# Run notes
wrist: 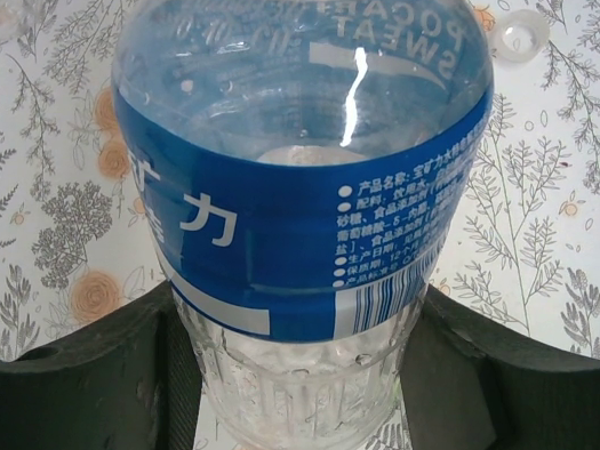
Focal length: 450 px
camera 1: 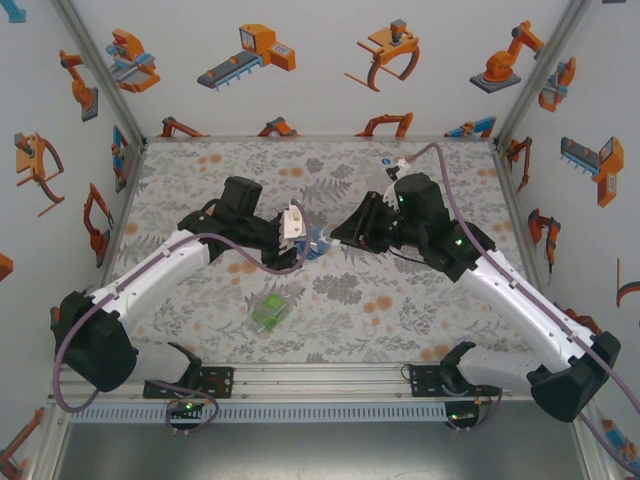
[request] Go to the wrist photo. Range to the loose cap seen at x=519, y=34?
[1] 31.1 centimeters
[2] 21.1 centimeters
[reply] 1
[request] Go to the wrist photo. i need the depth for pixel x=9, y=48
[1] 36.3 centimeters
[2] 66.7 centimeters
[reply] 1
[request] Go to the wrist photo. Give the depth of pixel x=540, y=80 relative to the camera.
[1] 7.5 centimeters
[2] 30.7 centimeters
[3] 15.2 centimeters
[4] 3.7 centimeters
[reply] 2
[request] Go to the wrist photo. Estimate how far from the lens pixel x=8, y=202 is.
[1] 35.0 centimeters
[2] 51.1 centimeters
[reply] 1
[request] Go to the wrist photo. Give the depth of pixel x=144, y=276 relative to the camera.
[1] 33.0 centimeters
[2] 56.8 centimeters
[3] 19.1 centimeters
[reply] 1
